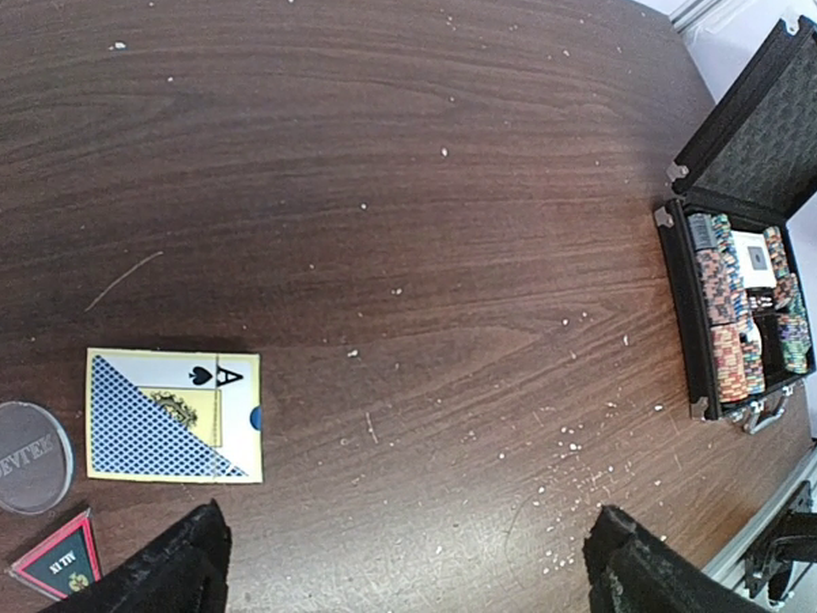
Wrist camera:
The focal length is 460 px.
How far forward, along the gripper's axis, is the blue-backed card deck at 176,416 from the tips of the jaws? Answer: 9.5 cm
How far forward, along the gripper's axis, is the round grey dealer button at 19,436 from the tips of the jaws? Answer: 6.7 cm
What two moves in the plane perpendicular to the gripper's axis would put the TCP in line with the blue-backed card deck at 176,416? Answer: Left by 11.3 cm, then down by 4.8 cm
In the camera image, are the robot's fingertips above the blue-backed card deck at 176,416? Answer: No
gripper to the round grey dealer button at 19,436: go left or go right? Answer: Left
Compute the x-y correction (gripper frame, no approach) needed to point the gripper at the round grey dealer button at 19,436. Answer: Left by 20.6 cm, then down by 5.3 cm
